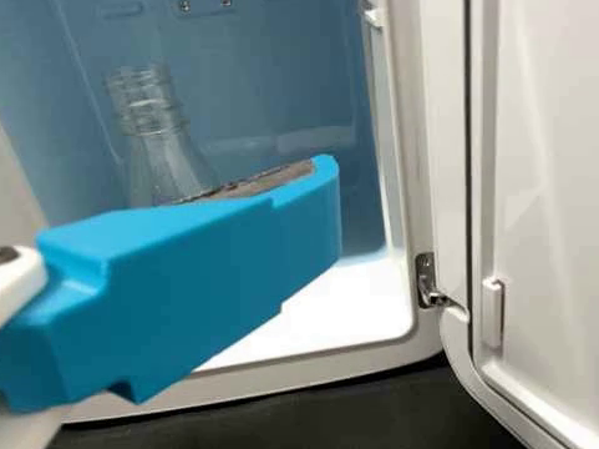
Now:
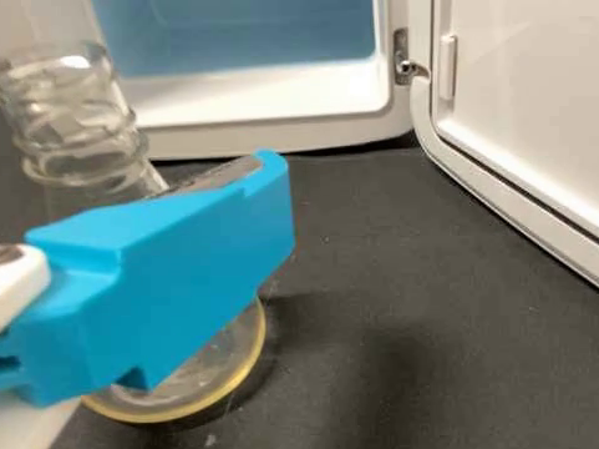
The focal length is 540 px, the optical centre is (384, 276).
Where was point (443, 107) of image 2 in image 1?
[489, 353]
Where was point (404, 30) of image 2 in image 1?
[428, 254]
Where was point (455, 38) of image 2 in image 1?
[500, 283]
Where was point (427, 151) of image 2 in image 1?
[468, 389]
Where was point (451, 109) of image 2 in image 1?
[499, 355]
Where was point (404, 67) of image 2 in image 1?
[431, 299]
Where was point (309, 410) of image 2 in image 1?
out of view
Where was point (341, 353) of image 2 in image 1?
out of view
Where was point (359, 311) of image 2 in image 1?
out of view
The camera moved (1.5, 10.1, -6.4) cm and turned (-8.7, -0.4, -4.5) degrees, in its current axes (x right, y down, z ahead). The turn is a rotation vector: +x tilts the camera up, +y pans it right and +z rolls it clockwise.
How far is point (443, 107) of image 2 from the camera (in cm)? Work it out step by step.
Same point in image 1: (489, 353)
Lens distortion: small
Without the rotation = (489, 353) rotated by (8.7, 0.4, 4.5) degrees = (489, 279)
Disparity in y = 279 − 107 = 172 px
Pixels from centre = 279 − 276 = 3 px
Depth = (focal length × move down − pixels from centre × move ahead) / disparity = (540 × 10.1 − 3 × (-6.4)) / 172 = (5454 − (-19.2)) / 172 = 5473.2 / 172 = 31.8 cm
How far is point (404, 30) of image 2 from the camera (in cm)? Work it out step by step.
Same point in image 1: (428, 254)
Lens distortion: small
Without the rotation = (428, 254) rotated by (8.7, 0.4, 4.5) degrees = (437, 175)
Disparity in y = 175 − 30 = 145 px
Pixels from centre = 175 − 276 = -101 px
Depth = (focal length × move down − pixels from centre × move ahead) / disparity = (540 × 10.1 − (-101) × (-6.4)) / 145 = (5454 − 646.4) / 145 = 4807.6 / 145 = 33.2 cm
